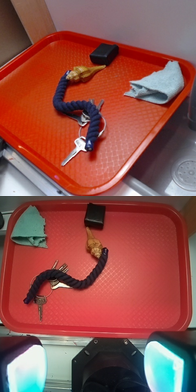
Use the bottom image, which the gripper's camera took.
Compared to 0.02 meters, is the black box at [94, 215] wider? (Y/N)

Y

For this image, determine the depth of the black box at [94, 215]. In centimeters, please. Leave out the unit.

29.1

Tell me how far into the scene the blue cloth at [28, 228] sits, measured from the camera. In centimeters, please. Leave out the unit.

29.2

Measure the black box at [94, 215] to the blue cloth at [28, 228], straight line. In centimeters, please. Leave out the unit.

15.1

